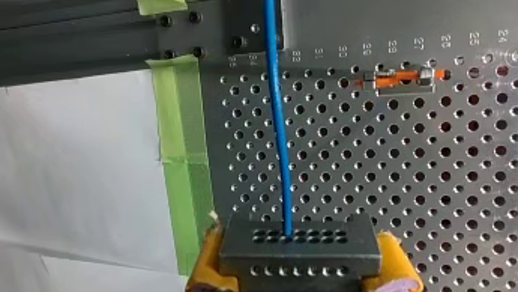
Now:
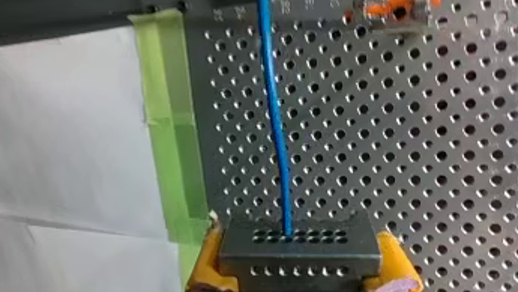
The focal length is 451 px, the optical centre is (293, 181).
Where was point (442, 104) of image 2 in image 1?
[445, 151]
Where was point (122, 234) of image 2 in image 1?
[133, 266]
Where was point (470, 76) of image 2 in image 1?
[472, 125]
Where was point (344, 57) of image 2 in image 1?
[352, 104]
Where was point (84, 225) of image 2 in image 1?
[97, 256]
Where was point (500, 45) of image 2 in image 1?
[501, 98]
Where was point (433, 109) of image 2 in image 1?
[437, 155]
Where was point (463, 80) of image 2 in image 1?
[465, 129]
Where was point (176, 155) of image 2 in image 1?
[188, 192]
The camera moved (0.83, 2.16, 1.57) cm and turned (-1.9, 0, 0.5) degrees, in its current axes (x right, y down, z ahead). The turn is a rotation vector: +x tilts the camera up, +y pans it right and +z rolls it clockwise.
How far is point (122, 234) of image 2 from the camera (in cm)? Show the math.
Match in image 1: (133, 266)
Lens distortion: small
Corrected for the turn = (133, 266) rotated by (1.9, 0, -0.5) degrees = (135, 252)
Disparity in y = 252 - 234 = 18 px
Pixels from centre = 252 - 181 = 71 px
Depth = (focal length * move down - pixels from centre * move ahead) / disparity = (451 * 2.16 - 71 * 1.57) / 18 = (974.16 - 111.47) / 18 = 862.69 / 18 = 47.9 cm
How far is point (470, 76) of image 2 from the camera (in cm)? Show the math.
Match in image 1: (472, 125)
Lens distortion: small
Corrected for the turn = (472, 125) rotated by (1.9, 0, -0.5) degrees = (472, 108)
Disparity in y = 108 - 76 = 32 px
Pixels from centre = 108 - 181 = -73 px
Depth = (focal length * move down - pixels from centre * move ahead) / disparity = (451 * 2.16 - (-73) * 1.57) / 32 = (974.16 - (-114.61)) / 32 = 1088.77 / 32 = 34.0 cm
